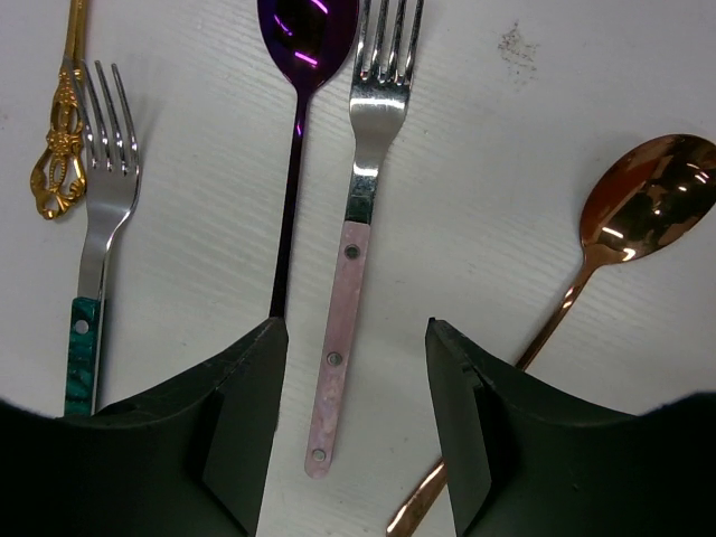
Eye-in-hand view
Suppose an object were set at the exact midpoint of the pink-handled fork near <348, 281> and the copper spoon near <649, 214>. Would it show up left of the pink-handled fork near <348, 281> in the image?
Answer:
no
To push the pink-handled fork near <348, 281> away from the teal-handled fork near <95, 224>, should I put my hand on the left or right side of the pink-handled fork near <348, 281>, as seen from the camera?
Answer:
left
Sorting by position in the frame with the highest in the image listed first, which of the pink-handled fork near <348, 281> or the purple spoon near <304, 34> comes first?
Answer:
the purple spoon
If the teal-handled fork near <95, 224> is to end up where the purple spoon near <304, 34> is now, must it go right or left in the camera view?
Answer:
right
